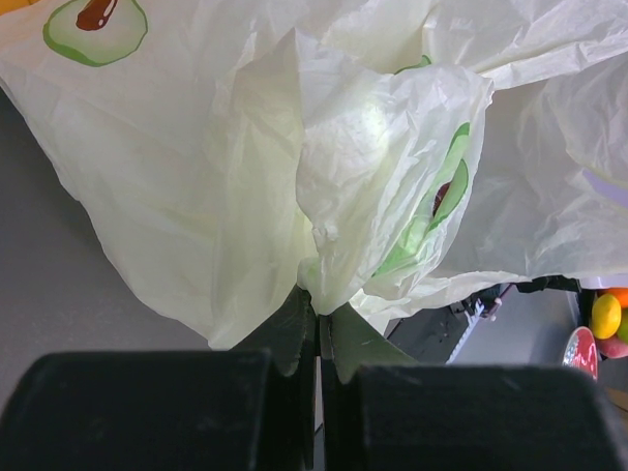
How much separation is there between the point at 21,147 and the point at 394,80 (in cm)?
25.1

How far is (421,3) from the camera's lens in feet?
0.604

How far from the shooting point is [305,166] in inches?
4.18

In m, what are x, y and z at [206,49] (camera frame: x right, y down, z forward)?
(-0.056, -0.097, 0.209)

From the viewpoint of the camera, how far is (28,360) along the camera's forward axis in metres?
0.262

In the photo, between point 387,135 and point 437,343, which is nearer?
point 387,135

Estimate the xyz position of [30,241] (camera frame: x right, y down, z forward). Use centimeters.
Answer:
(-18.3, 0.4, 25.9)

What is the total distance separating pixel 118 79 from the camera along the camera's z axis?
21.6 cm

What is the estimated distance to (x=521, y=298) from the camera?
0.733 meters

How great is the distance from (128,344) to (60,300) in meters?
0.058

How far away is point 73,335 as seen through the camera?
27.8 cm

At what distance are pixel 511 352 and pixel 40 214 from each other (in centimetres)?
73.2

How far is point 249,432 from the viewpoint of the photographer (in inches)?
1.25

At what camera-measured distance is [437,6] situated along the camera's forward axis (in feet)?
0.611

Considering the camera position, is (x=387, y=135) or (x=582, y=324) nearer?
(x=387, y=135)

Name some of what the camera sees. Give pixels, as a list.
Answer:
- plastic bag (238, 158)

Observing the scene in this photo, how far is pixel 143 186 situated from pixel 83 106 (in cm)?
5.4

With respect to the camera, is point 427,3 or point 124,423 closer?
point 124,423
